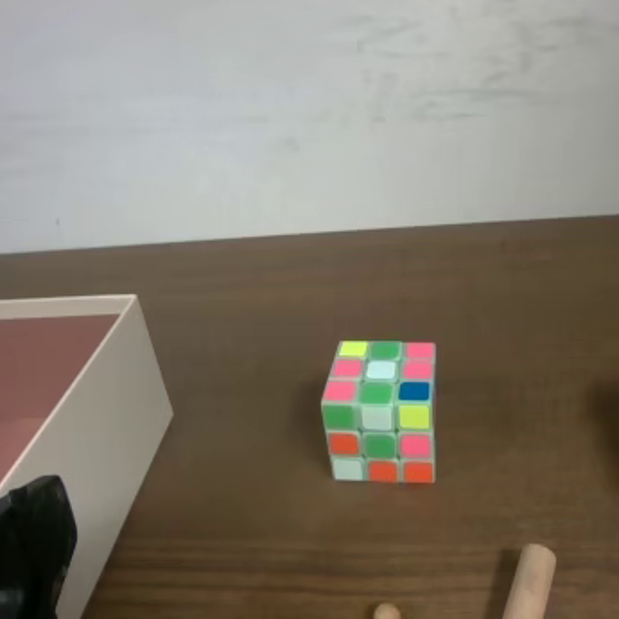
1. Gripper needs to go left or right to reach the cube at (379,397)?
right
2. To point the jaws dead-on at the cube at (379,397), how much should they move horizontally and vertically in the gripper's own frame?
13 mm right / 100 mm down
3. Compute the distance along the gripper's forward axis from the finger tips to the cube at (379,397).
177 mm
